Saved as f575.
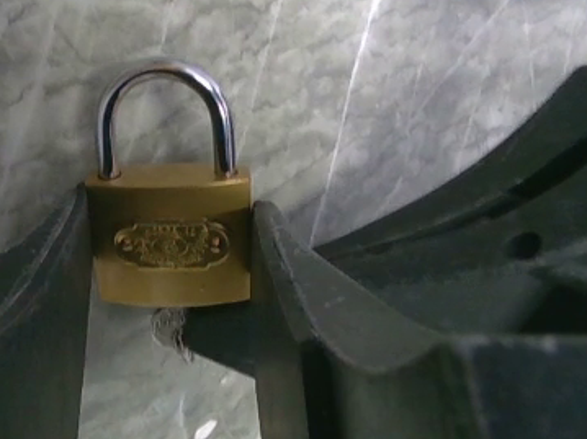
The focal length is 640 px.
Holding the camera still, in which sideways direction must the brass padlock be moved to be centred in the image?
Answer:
right
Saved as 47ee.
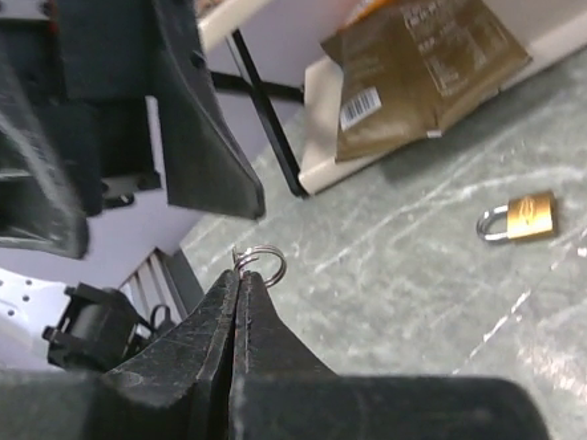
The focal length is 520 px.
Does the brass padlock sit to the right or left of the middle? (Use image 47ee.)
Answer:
right
